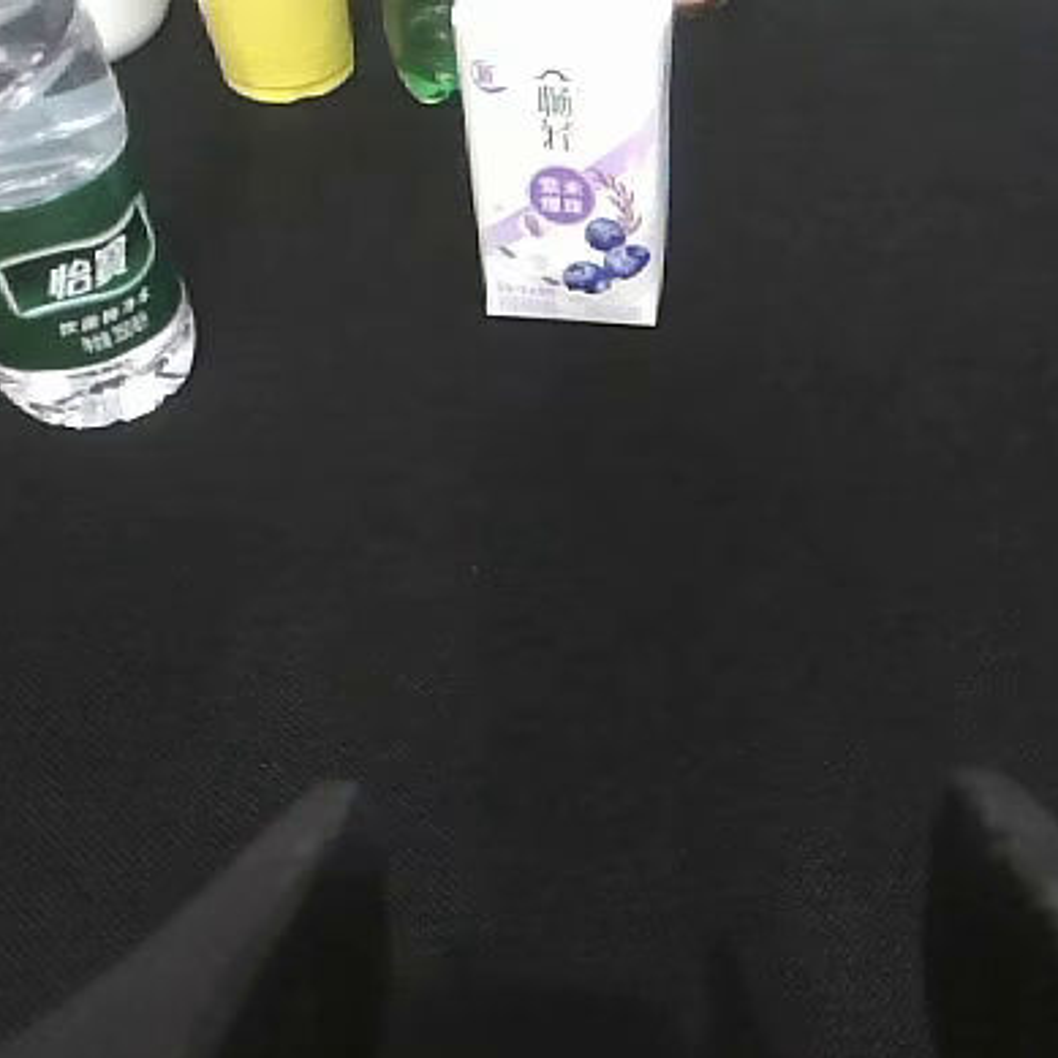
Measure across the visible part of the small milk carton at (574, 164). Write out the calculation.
Physical size ≈ 5.3 cm
Edge pixels: (469, 164), (667, 164)
Apparent size = 667 - 469 = 198 px
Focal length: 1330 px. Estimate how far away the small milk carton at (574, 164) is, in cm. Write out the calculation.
Distance from the camera = focal length × physical size / apparent size = 1330 × 5.3 / 198 = 35.6 cm
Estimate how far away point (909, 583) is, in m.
0.327
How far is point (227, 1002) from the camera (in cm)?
8.3
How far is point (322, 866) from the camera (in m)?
0.101
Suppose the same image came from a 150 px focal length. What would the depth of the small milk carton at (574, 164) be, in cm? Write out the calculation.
Distance from the camera = focal length × physical size / apparent size = 150 × 5.3 / 198 = 4.0 cm
